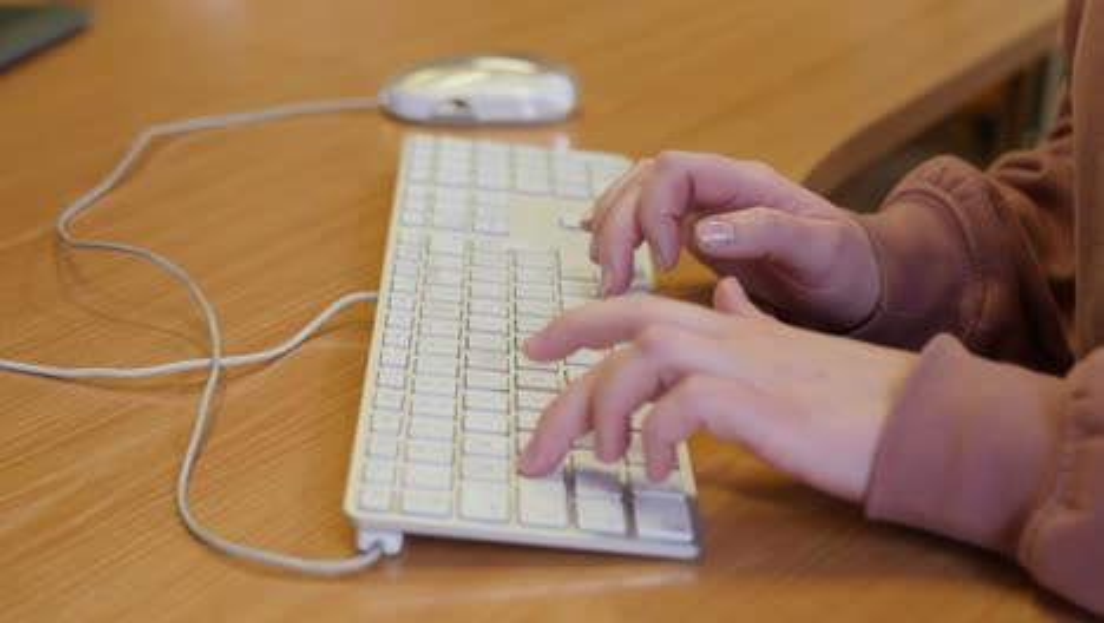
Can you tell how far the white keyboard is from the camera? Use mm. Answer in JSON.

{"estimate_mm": 943}

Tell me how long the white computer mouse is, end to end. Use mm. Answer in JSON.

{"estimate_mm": 120}

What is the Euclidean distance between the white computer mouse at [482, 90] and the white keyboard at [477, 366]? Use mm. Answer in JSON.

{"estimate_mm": 336}

